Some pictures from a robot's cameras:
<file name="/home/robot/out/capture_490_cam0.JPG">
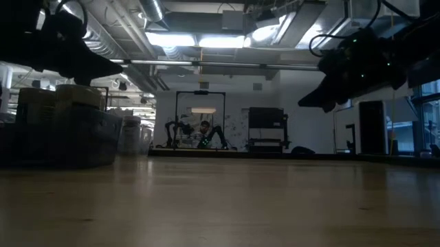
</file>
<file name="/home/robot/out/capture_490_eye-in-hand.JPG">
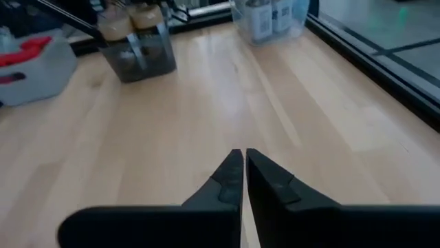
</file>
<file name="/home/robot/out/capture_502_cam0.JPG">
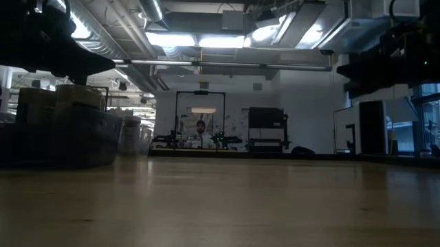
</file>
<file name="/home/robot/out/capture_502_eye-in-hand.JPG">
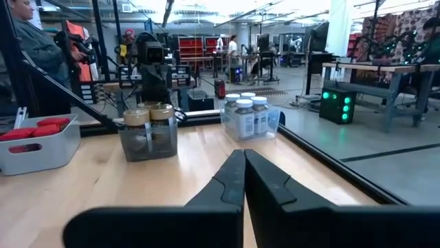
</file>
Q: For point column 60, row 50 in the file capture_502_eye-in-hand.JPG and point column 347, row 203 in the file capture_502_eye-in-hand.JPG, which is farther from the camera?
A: Point column 60, row 50 in the file capture_502_eye-in-hand.JPG.
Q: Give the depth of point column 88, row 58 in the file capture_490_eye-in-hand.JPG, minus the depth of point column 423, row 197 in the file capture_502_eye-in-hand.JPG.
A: -1083mm.
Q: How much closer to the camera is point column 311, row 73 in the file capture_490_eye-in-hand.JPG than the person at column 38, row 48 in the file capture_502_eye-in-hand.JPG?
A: 1374mm.
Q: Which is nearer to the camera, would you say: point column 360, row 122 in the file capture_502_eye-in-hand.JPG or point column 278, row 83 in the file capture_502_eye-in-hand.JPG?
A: Point column 360, row 122 in the file capture_502_eye-in-hand.JPG.
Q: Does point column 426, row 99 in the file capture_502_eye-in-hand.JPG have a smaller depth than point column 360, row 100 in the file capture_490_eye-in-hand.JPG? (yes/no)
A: No.
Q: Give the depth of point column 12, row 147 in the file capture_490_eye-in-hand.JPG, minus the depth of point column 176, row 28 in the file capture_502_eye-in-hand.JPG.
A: -4344mm.
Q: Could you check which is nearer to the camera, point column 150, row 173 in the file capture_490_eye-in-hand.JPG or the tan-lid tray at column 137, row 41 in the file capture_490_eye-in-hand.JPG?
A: Point column 150, row 173 in the file capture_490_eye-in-hand.JPG.
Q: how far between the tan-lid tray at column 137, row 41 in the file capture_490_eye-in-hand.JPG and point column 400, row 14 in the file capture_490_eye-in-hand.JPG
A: 3136mm.
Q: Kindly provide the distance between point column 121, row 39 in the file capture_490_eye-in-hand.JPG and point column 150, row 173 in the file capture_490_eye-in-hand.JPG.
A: 267mm.
